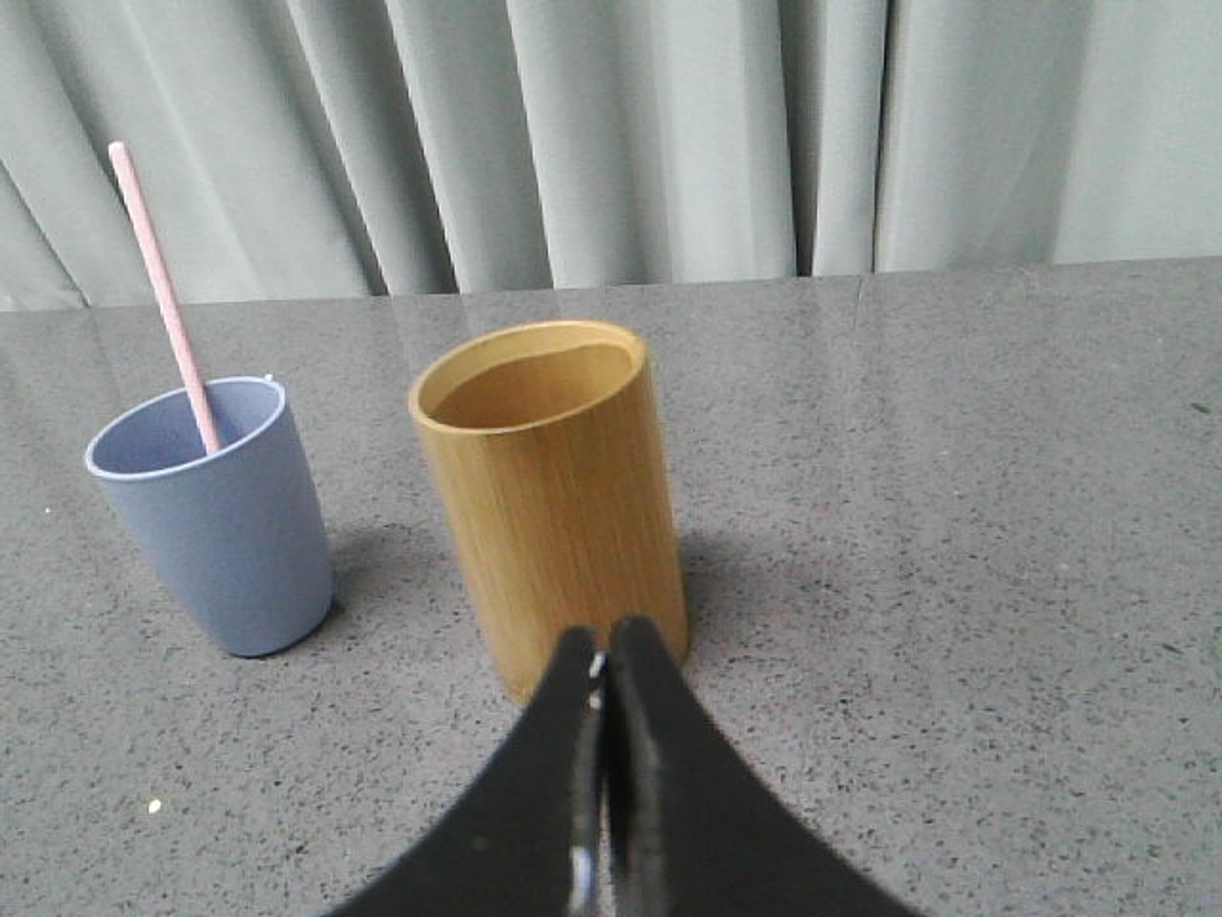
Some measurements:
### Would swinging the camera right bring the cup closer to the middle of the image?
No

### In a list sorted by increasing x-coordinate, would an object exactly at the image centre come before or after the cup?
After

